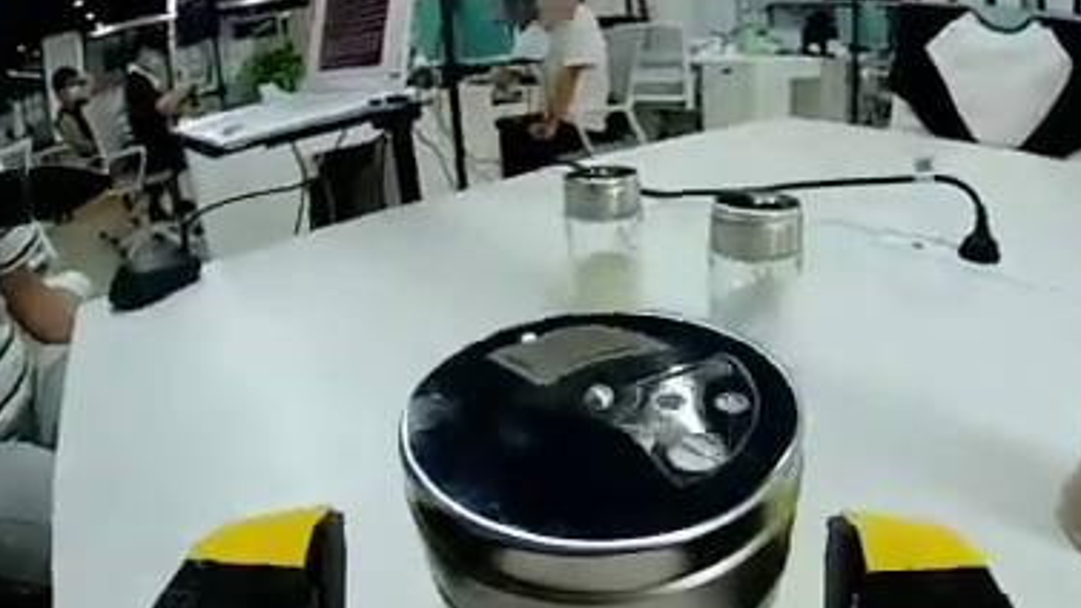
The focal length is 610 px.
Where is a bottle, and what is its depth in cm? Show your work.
Position in the image: (600, 193)
Edges: (569, 239), (640, 239)
Apparent size = 640 - 569 = 71 px
Physical size: about 4.1 cm
Depth = focal length * physical size / apparent size = 610 * 4.1 / 71 = 35.2 cm
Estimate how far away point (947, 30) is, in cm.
101.9
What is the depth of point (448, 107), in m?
2.054
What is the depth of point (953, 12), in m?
1.015
